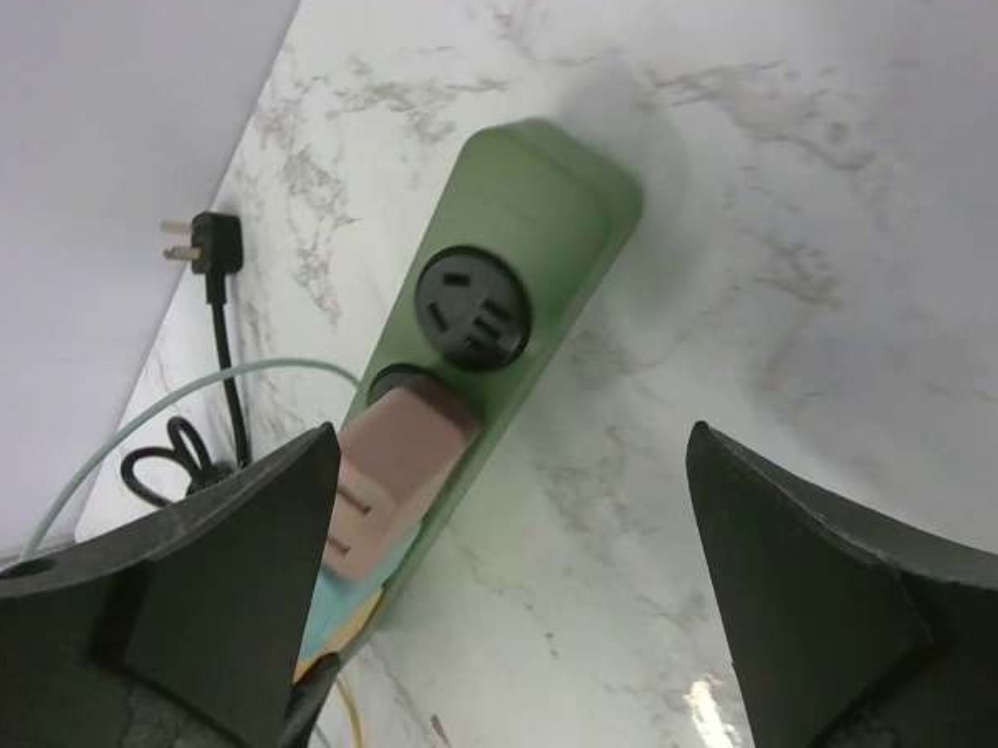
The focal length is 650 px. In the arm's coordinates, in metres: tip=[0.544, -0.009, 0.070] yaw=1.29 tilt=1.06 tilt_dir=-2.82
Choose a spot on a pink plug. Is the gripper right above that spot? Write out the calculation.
Pink plug: pixel (399, 459)
Going straight down, the gripper lands at: (645, 415)
Gap right in the picture ≈ -0.036 m
Gap up in the picture ≈ -0.008 m
Picture right, in the arm's axes = (cos(yaw), sin(yaw)) = (cos(1.29), sin(1.29)) = (0.277, 0.961)
Picture up, in the arm's axes = (-sin(yaw), cos(yaw)) = (-0.961, 0.277)
Move = gap right × picture right + gap up × picture up = -0.036 × (0.277, 0.961) + (-0.008) × (-0.961, 0.277) = (-0.002, -0.037) m
Goal = tip + move = (0.544, -0.009) + (-0.002, -0.037) = (0.542, -0.046) m
Distance to move = √((-0.002)² + (-0.037)²) = 0.037 m
Lined up (within 0.02 m)? 0.037 ≥ 0.02, so no
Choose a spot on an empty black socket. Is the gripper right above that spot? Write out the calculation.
Empty black socket: pixel (474, 305)
Going straight down, the gripper lands at: (645, 415)
Gap right in the picture ≈ -0.028 m
Gap up in the picture ≈ 0.032 m
Picture right, in the arm's axes = (cos(yaw), sin(yaw)) = (cos(1.29), sin(1.29)) = (0.277, 0.961)
Picture up, in the arm's axes = (-sin(yaw), cos(yaw)) = (-0.961, 0.277)
Move = gap right × picture right + gap up × picture up = -0.028 × (0.277, 0.961) + 0.032 × (-0.961, 0.277) = (-0.039, -0.018) m
Goal = tip + move = (0.544, -0.009) + (-0.039, -0.018) = (0.505, -0.027) m
Distance to move = √((-0.039)² + (-0.018)²) = 0.043 m
Lined up (within 0.02 m)? 0.043 ≥ 0.02, so no
